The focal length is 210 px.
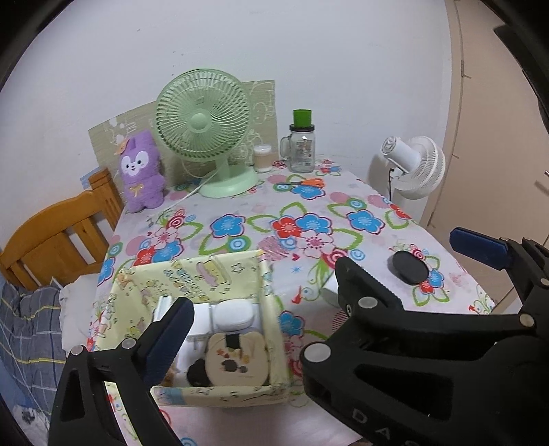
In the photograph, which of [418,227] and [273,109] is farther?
[273,109]

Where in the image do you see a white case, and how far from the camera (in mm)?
[235, 314], 252 mm

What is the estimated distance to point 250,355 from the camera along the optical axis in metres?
0.211

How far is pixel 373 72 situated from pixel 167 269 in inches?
36.23

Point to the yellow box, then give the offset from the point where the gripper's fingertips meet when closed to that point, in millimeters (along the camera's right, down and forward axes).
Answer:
[240, 395], offset (-26, 78, -8)

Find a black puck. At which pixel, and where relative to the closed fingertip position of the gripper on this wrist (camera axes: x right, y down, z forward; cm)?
(410, 271), offset (22.0, 1.7, 16.4)

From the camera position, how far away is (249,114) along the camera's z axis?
0.387 meters

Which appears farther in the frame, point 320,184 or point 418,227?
point 320,184

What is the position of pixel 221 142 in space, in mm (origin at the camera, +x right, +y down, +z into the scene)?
(-117, -208, 406)

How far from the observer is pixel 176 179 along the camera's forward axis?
23.91 inches

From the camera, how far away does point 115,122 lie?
16.17 inches

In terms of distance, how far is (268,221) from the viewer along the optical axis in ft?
1.441

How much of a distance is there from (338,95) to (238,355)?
80.7cm

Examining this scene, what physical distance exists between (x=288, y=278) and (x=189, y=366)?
0.197m

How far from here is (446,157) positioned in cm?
88.6

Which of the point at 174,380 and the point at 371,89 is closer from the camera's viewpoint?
the point at 174,380

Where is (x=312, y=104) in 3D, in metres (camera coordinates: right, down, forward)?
(0.123, -0.464, 0.607)

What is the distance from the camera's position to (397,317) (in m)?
0.057

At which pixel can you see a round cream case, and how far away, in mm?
(237,360), 207 mm

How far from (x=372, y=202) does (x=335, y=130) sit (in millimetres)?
392

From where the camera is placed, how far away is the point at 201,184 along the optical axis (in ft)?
1.823
